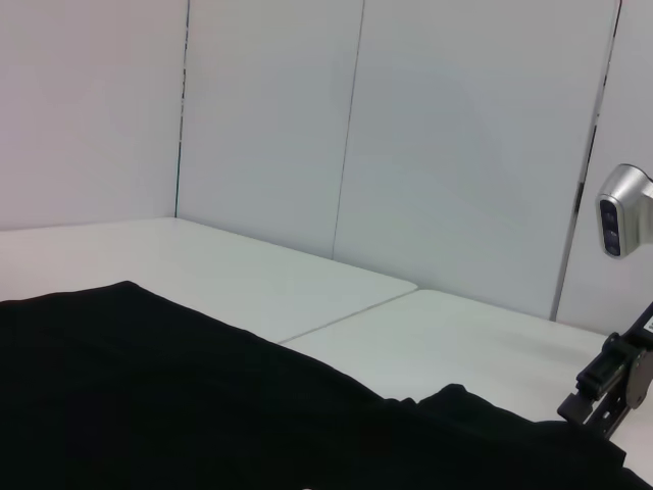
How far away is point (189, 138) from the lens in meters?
1.221

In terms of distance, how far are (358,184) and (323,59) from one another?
0.707 feet

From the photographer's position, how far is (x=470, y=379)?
0.651 m

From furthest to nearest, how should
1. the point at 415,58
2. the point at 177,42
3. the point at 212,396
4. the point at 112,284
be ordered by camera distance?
1. the point at 177,42
2. the point at 415,58
3. the point at 112,284
4. the point at 212,396

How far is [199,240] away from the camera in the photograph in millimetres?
1100

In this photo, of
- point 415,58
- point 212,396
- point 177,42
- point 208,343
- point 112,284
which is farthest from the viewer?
point 177,42

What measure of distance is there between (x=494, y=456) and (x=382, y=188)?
609 millimetres

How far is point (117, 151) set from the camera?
1123 mm

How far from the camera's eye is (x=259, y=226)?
1166 mm

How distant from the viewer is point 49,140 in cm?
101.3

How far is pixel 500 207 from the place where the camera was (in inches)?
36.06

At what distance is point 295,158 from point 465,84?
12.86 inches

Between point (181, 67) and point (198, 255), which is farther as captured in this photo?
point (181, 67)

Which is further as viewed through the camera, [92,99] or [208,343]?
[92,99]

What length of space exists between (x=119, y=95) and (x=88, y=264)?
373mm

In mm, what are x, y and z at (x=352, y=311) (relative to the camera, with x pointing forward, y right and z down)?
(820, 44, 83)

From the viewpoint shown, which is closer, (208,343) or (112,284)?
(208,343)

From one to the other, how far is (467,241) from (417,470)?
550 millimetres

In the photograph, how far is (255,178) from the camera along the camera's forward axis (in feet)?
3.787

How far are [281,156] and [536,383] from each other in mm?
625

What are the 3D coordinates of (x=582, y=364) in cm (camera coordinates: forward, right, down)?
(73.5, 30.8, 13.6)

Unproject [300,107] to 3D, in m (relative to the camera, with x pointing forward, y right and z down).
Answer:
(1.079, -0.033, -0.246)

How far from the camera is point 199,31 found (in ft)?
3.837
